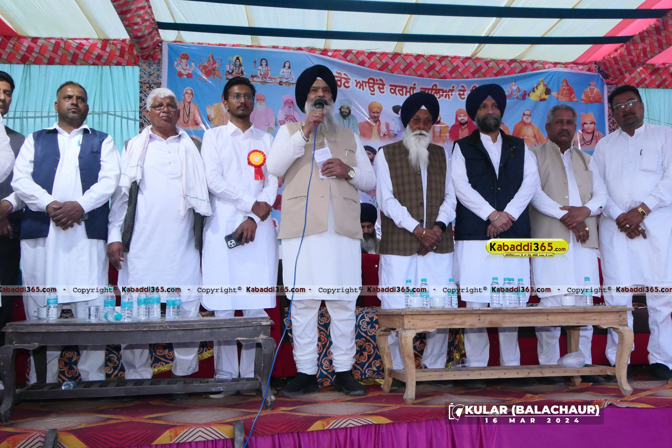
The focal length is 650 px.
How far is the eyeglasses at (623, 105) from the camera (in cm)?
401.1
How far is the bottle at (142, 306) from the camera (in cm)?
305.0
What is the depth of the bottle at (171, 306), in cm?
316.0
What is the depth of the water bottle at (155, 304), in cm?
298.0
